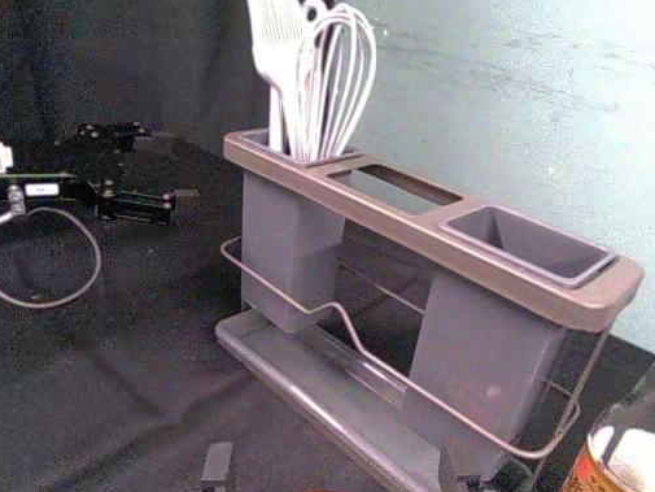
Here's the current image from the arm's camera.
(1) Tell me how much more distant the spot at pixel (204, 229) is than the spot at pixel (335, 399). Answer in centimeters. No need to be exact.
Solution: 20
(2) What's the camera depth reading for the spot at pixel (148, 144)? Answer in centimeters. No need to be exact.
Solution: 43
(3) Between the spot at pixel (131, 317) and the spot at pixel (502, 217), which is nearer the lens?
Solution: spot at pixel (502, 217)
